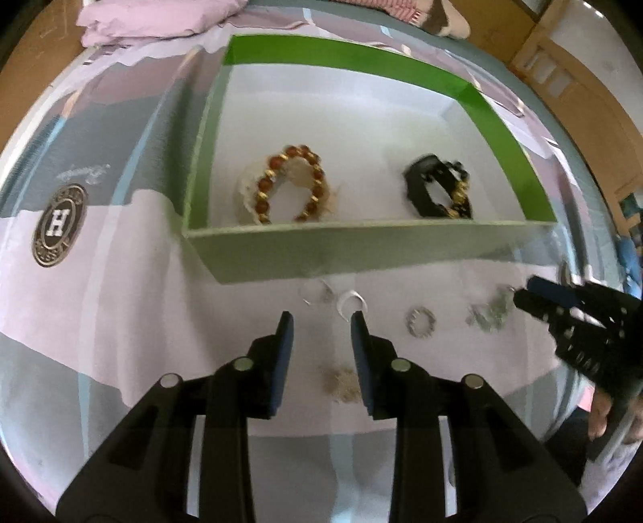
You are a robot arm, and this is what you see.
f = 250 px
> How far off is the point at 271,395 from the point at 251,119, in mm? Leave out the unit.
221
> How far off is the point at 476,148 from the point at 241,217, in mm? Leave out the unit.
268
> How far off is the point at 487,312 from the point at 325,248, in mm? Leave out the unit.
168
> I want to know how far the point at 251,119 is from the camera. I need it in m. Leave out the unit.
0.199
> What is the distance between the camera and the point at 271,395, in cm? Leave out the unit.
7.0
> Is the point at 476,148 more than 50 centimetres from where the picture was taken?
no
